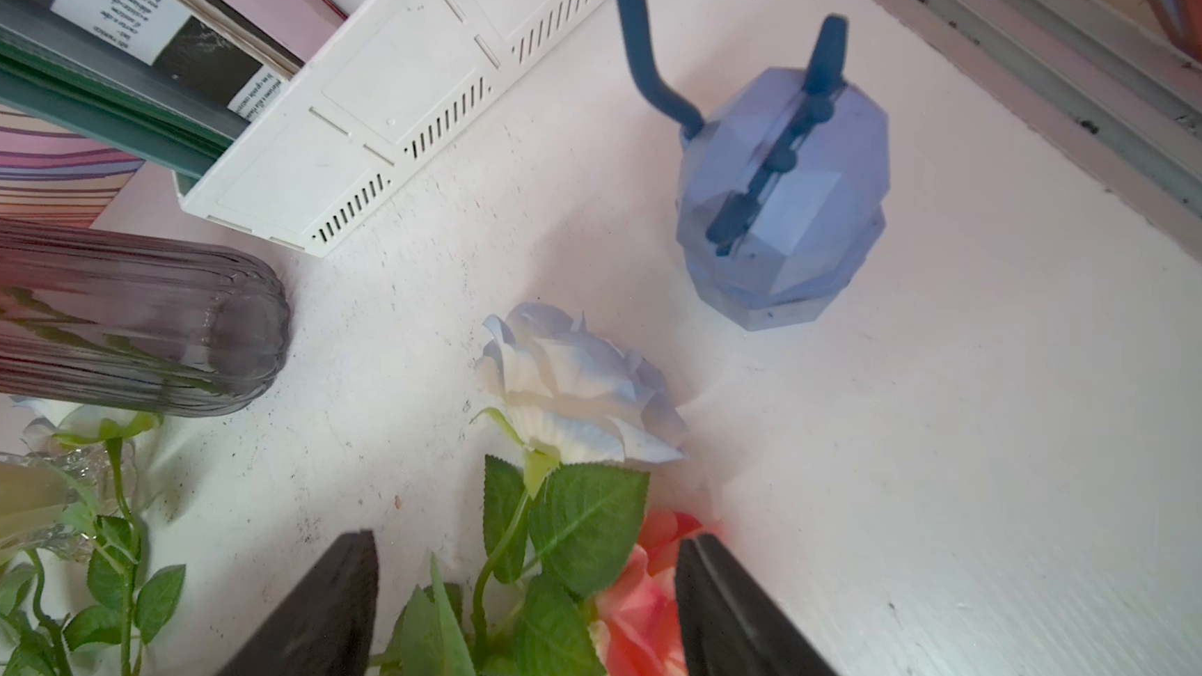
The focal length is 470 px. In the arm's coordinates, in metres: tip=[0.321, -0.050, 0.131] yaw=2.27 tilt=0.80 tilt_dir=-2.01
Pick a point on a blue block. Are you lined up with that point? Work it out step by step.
Blue block: at (782, 203)
Going straight down, the gripper lands at: (629, 501)
Gap right in the picture ≈ 0.053 m
Gap up in the picture ≈ 0.074 m
Picture right, in the arm's axes = (cos(yaw), sin(yaw)) = (cos(2.27), sin(2.27)) = (-0.644, 0.765)
Picture up, in the arm's axes = (-sin(yaw), cos(yaw)) = (-0.765, -0.644)
Move = gap right × picture right + gap up × picture up = 0.053 × (-0.644, 0.765) + 0.074 × (-0.765, -0.644) = (-0.091, -0.007) m
Goal = tip + move = (0.321, -0.050) + (-0.091, -0.007) = (0.230, -0.057) m
Distance to move = √((-0.091)² + (-0.007)²) = 0.091 m
Lined up (within 0.02 m)? 0.091 ≥ 0.02, so no
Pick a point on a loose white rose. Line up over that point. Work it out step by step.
Loose white rose: at (575, 392)
Going straight down, the gripper lands at: (629, 501)
Gap right in the picture ≈ -0.016 m
Gap up in the picture ≈ 0.036 m
Picture right, in the arm's axes = (cos(yaw), sin(yaw)) = (cos(2.27), sin(2.27)) = (-0.644, 0.765)
Picture up, in the arm's axes = (-sin(yaw), cos(yaw)) = (-0.765, -0.644)
Move = gap right × picture right + gap up × picture up = -0.016 × (-0.644, 0.765) + 0.036 × (-0.765, -0.644) = (-0.017, -0.035) m
Goal = tip + move = (0.321, -0.050) + (-0.017, -0.035) = (0.304, -0.085) m
Distance to move = √((-0.017)² + (-0.035)²) = 0.039 m
Lined up already (within 0.02 m)? 0.039 ≥ 0.02, so no
